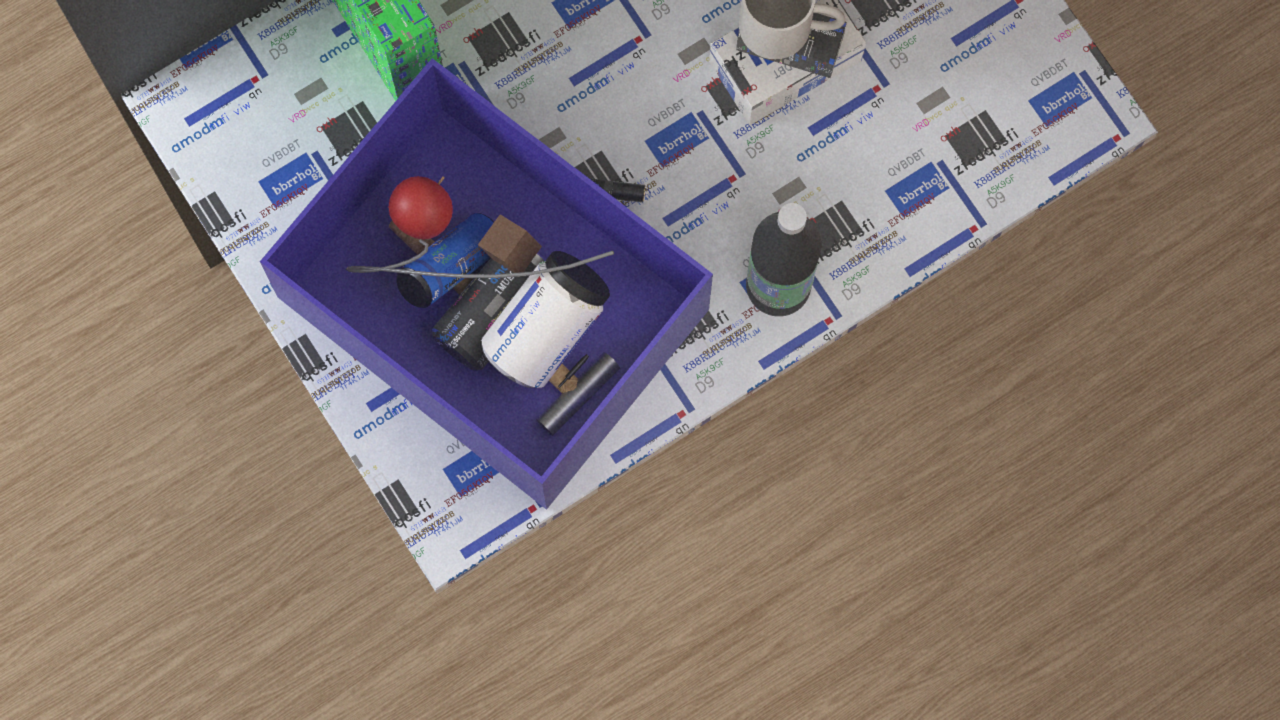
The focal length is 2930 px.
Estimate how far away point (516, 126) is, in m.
3.26
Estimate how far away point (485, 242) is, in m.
3.30
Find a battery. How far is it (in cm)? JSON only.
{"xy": [622, 190], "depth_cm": 340.4}
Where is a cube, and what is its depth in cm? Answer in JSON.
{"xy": [509, 245], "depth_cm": 328.6}
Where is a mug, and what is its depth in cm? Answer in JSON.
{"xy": [782, 25], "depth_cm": 333.6}
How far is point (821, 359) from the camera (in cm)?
421.9
